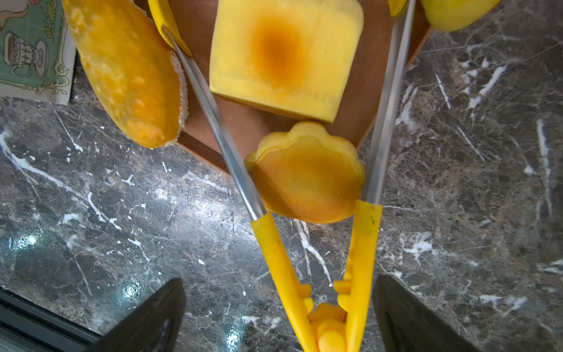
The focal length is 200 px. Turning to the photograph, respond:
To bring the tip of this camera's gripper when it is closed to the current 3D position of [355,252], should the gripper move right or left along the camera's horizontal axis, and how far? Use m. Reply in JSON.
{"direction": "right", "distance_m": 0.047}

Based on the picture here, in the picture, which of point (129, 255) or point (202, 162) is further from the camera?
point (129, 255)

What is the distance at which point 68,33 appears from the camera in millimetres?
175

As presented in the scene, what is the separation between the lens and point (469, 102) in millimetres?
172

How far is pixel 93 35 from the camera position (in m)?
0.126

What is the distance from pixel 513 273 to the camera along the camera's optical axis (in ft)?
0.642

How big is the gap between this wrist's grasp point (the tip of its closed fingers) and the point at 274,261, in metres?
0.030

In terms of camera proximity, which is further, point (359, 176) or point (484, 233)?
point (484, 233)

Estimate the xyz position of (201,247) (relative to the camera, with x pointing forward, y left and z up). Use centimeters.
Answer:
(20.9, 8.4, -7.1)

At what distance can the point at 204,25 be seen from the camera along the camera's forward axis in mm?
169

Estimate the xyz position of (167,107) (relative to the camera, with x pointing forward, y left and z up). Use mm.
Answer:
(138, 79, 44)

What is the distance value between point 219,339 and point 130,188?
187 millimetres

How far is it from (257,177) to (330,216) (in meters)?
0.059

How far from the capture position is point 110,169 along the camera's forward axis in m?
0.199

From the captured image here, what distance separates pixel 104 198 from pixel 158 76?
0.151 meters

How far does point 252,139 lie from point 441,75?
17.3 cm

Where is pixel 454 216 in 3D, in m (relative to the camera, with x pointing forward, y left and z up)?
(0.189, -0.167, -0.038)

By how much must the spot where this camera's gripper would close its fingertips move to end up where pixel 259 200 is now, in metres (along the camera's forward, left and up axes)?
(0.036, 0.015, 0.035)

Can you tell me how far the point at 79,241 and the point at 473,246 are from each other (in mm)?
410

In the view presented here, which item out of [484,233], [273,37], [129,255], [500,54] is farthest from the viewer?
[129,255]

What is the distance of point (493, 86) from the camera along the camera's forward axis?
169mm

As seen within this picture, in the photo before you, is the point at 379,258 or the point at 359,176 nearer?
the point at 359,176

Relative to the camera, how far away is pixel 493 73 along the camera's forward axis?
16.8cm

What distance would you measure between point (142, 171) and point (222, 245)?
0.107m

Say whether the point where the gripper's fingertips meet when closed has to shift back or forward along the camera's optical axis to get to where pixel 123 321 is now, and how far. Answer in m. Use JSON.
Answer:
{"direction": "back", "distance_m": 0.029}

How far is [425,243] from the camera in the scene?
0.195 m

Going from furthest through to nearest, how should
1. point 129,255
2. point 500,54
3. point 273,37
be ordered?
point 129,255 > point 500,54 > point 273,37
